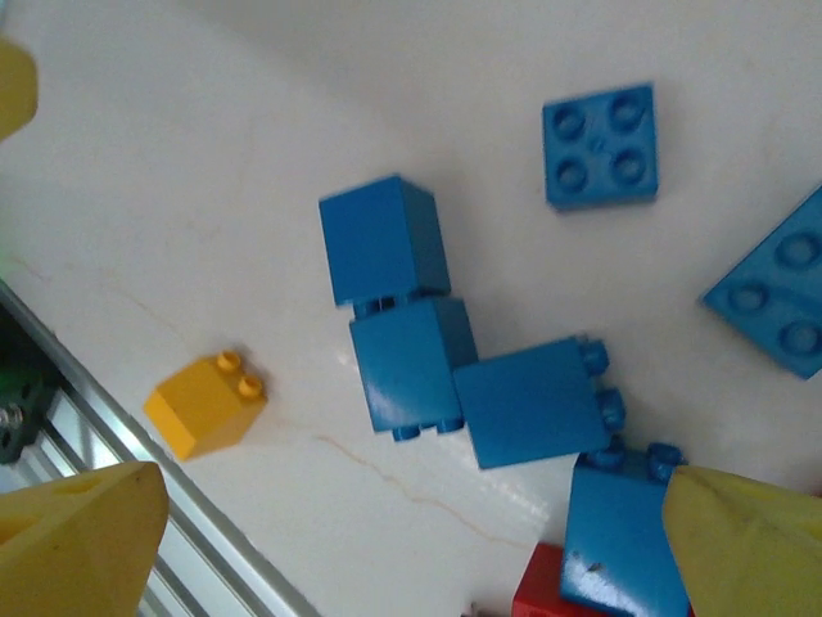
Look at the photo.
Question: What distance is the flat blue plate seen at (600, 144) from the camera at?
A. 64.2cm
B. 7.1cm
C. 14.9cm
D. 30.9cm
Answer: C. 14.9cm

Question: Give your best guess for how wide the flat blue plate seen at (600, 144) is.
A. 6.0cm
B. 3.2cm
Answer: B. 3.2cm

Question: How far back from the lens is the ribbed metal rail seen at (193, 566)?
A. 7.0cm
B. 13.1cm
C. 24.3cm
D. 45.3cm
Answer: C. 24.3cm

